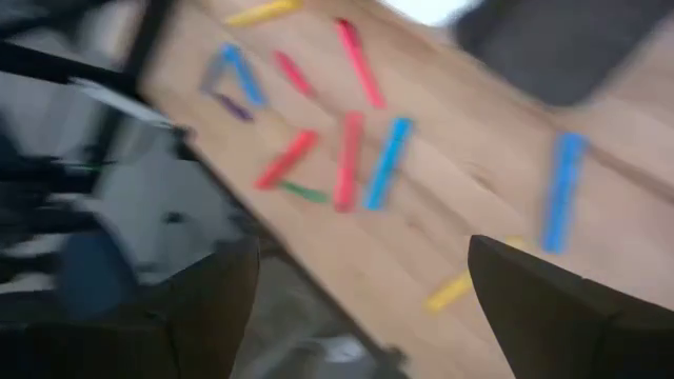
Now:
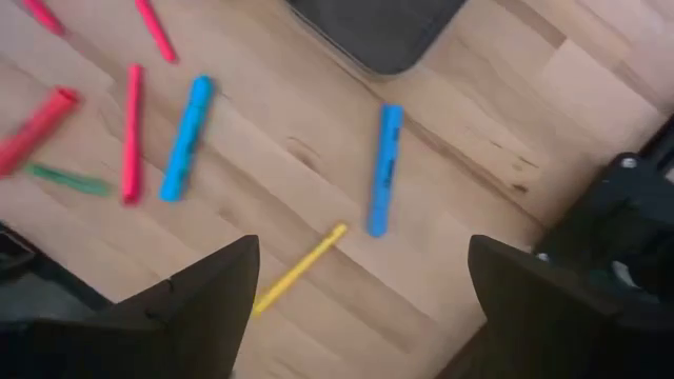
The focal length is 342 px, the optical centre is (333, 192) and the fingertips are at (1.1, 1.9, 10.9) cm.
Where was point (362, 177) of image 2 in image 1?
[536, 198]
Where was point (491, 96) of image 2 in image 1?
out of view
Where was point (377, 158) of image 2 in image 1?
[552, 181]
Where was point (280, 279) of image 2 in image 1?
[451, 281]
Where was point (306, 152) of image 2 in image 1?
[485, 174]
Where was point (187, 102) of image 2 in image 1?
[388, 137]
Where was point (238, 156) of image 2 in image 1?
[425, 178]
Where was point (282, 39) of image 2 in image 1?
[467, 85]
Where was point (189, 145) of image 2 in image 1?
[387, 169]
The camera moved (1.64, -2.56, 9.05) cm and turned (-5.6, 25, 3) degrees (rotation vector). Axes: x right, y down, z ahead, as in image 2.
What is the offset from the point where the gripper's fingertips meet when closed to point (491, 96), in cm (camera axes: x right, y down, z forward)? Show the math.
In image 1: out of view, so can't triangulate
Estimated depth ≈ 30.9 cm
Right of the camera ≈ 14.4 cm
Down from the camera ≈ -8.8 cm
From the fingertips = (right, down, depth) − fingertips = (14.4, -8.8, 30.9) − (1.1, 1.9, 10.9) = (13.3, -10.7, 20.0) cm
Between the fingers? no
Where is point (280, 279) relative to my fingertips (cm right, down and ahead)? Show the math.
In image 1: (451, 281)
Lens distortion: small
Without the rotation = (451, 281) rotated by (5.6, -25, -3) degrees = (300, 240)
Shift in y = 240 − 279 = -39 px
Pixels from centre = 240 − 192 = 48 px
Depth = (focal length × move down − pixels from centre × move ahead) / shift = (342 × (-2.56) − 48 × 9.05) / (-39) = (-875.52 − 434.4) / (-39) = -1309.92 / (-39) = 33.6 cm
Right of the camera = (x − centre x) × depth / focal length = (280 − 333) × 33.6 / 342 = -5.2 cm
Down from the camera = (y − centre y) × depth / focal length = (279 − 192) × 33.6 / 342 = 8.5 cm
From the fingertips = (right, down, depth) − fingertips = (-5.2, 8.5, 33.6) − (1.1, 1.9, 10.9) = (-6.3, 6.6, 22.7) cm
Between the fingers? no
